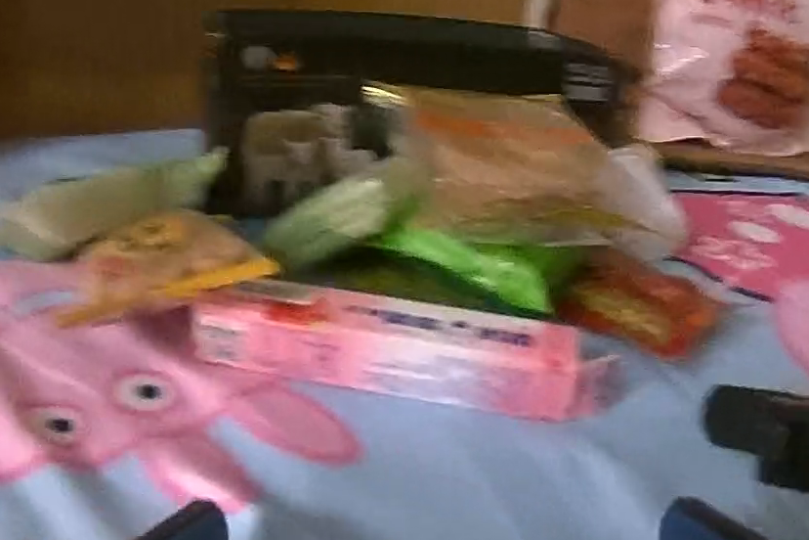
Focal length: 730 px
- Does the long pink box at column 514, row 366 come in wider than 0.5 in? (Y/N)
- Y
- On screen, relative to the long pink box at column 514, row 366, is the green packet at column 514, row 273 up or down?
- Up
